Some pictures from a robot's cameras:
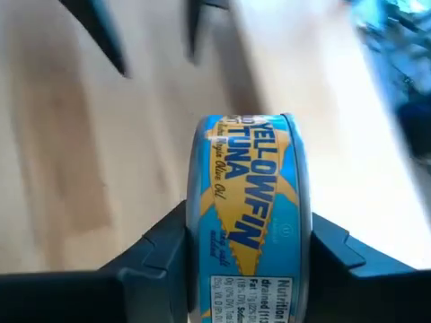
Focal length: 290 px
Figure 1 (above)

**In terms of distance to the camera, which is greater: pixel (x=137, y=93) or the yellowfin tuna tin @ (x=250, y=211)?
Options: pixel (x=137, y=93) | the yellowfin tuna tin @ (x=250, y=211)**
pixel (x=137, y=93)

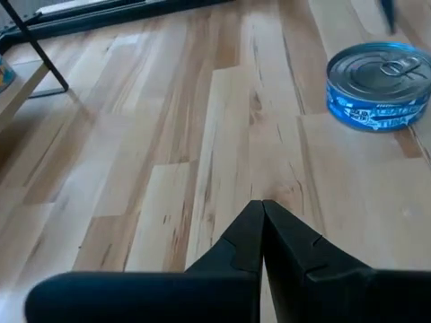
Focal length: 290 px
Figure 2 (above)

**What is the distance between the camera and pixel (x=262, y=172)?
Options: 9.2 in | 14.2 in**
9.2 in

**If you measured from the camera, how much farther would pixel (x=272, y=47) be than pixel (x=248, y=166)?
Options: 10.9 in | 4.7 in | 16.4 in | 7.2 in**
4.7 in

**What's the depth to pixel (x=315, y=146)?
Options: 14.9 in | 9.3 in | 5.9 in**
9.3 in

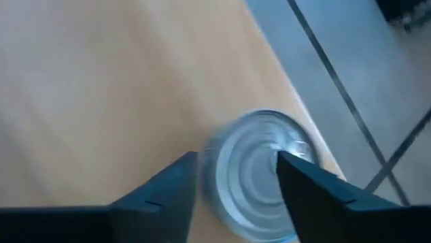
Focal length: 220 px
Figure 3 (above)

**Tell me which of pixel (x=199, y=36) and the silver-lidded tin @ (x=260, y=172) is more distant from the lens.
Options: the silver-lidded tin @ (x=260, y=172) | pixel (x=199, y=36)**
pixel (x=199, y=36)

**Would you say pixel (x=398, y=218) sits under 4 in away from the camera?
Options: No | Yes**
Yes

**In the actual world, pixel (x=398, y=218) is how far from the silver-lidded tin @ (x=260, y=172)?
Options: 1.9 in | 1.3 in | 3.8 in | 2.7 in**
3.8 in

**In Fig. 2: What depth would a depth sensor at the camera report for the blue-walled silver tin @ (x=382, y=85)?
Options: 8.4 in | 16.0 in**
8.4 in

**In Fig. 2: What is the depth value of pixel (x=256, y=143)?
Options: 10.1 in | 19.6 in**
10.1 in

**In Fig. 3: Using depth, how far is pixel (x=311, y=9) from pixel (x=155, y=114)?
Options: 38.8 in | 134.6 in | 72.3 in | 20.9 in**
72.3 in

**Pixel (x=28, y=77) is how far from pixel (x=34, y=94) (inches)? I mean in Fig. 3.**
0.4 in.

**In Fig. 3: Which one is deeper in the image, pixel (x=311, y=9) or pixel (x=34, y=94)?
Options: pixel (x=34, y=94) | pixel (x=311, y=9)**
pixel (x=311, y=9)

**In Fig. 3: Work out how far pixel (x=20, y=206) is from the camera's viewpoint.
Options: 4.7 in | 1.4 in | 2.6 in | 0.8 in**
4.7 in

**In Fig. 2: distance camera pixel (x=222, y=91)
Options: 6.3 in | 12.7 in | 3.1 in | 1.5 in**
12.7 in

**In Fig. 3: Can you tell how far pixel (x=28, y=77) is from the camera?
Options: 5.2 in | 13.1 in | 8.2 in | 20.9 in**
5.2 in

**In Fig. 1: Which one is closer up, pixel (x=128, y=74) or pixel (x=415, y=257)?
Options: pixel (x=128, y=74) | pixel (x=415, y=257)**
pixel (x=128, y=74)

